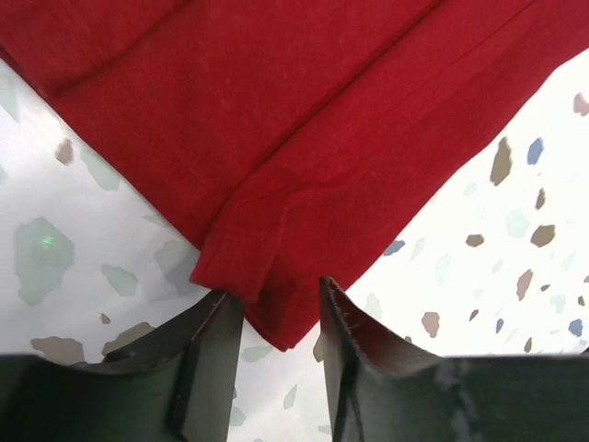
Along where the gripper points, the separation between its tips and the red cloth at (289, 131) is 2 in.
